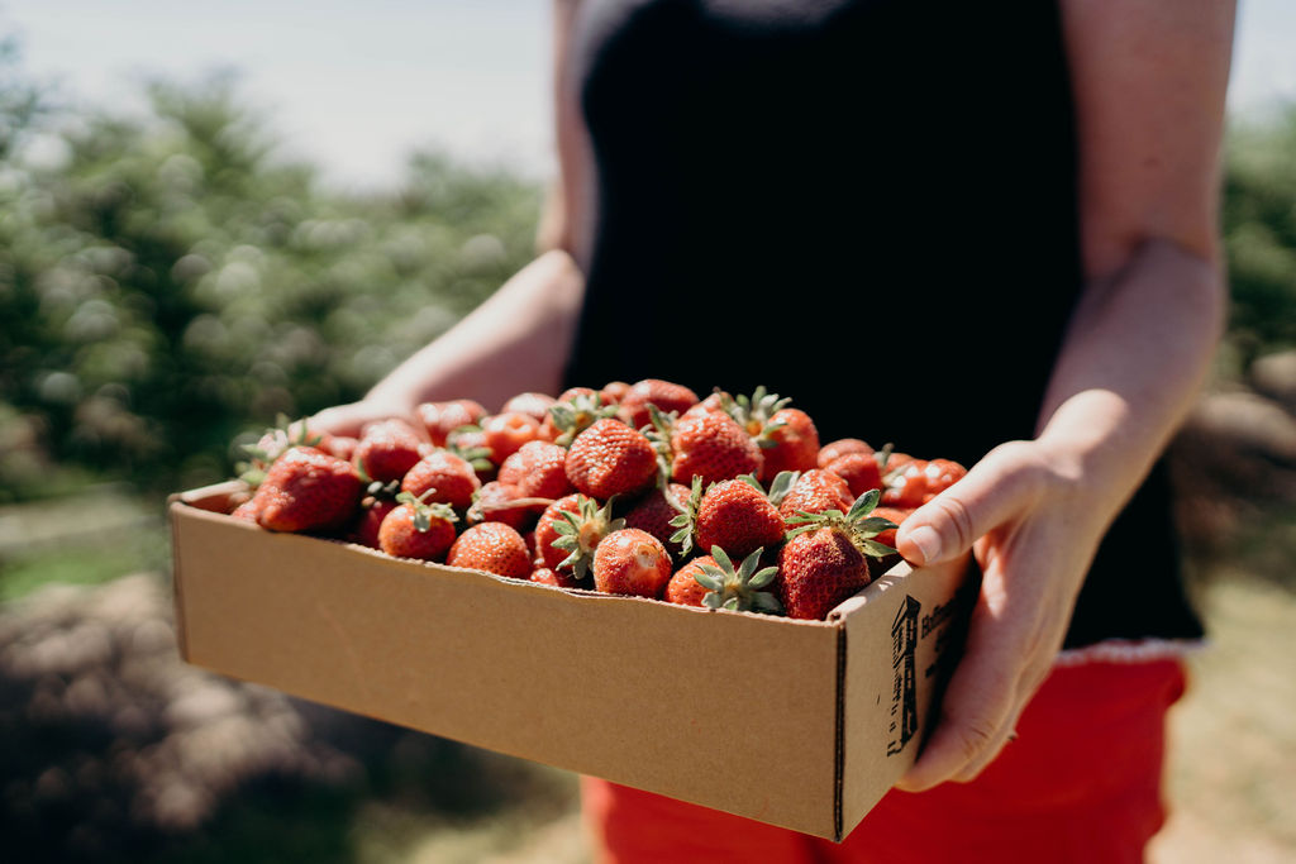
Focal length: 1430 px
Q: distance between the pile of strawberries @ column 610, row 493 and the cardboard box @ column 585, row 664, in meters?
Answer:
about 0.11 m
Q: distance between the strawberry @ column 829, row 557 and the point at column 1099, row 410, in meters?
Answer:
about 0.18 m
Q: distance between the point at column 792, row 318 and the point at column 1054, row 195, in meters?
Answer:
about 0.16 m
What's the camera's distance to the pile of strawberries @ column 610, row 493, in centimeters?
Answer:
about 71 cm
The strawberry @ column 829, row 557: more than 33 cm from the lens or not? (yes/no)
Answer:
yes
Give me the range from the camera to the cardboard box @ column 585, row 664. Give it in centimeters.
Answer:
about 64 cm
